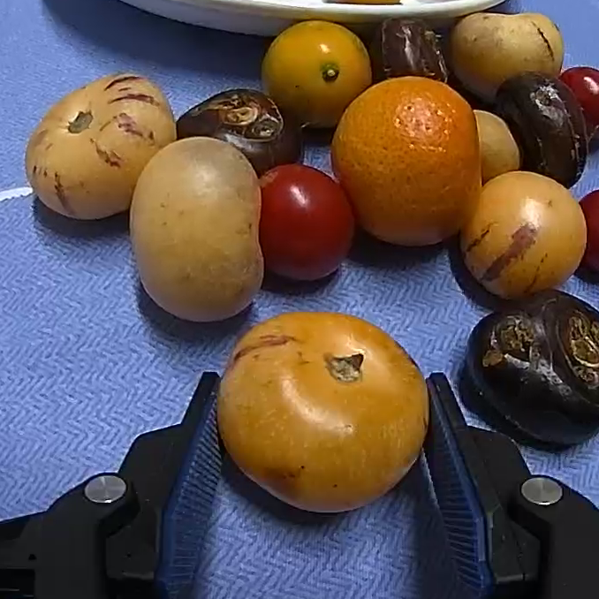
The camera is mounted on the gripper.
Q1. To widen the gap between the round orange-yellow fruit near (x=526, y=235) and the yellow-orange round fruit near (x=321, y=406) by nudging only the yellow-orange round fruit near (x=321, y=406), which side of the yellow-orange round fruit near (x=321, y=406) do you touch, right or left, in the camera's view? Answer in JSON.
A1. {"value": "right"}

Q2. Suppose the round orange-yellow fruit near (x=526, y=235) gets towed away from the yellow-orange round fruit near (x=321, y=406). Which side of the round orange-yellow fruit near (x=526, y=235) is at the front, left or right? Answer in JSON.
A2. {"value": "right"}

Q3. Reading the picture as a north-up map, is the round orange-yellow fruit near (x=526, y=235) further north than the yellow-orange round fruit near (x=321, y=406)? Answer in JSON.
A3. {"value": "yes"}

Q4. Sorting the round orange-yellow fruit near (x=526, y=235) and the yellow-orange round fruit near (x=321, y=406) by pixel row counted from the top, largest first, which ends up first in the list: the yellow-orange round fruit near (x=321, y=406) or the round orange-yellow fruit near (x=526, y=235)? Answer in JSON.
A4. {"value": "the yellow-orange round fruit"}

